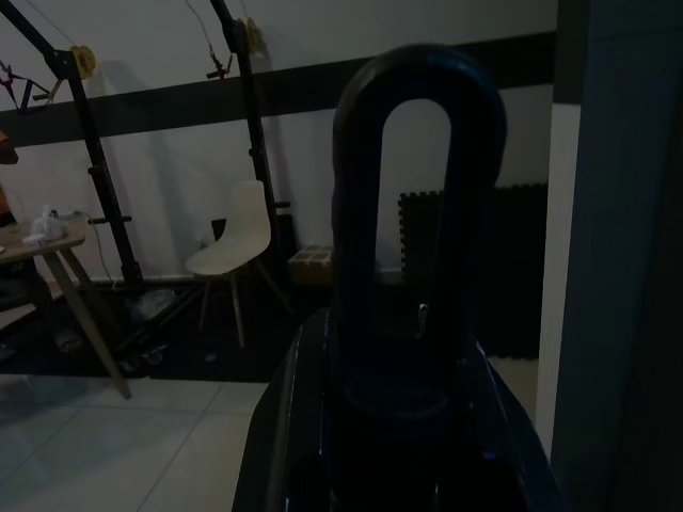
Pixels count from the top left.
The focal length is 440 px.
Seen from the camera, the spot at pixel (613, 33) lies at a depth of sixty-seven centimetres.
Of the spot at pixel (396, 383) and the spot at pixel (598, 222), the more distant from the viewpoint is the spot at pixel (598, 222).
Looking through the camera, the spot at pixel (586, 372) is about eighty-seven centimetres away.
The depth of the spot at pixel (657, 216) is seventy-four centimetres.
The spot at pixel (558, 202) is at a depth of eighty-six centimetres.
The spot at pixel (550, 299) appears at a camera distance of ninety-five centimetres.
